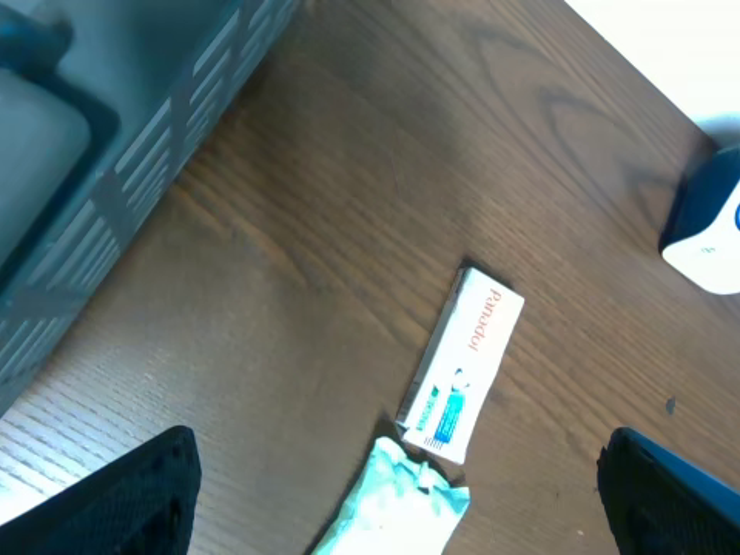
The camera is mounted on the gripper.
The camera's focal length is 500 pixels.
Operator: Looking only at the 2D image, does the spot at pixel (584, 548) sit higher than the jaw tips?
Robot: No.
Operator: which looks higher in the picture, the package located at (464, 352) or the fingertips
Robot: The package located at (464, 352) is higher in the picture.
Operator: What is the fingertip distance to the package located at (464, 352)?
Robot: Measured from the fingertips, the package located at (464, 352) is 26.2 centimeters away.
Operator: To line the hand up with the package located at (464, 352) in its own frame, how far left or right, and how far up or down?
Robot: To line the gripper up with the package located at (464, 352) in its own frame, it should move 4.9 centimeters to the right and 12.9 centimeters down.
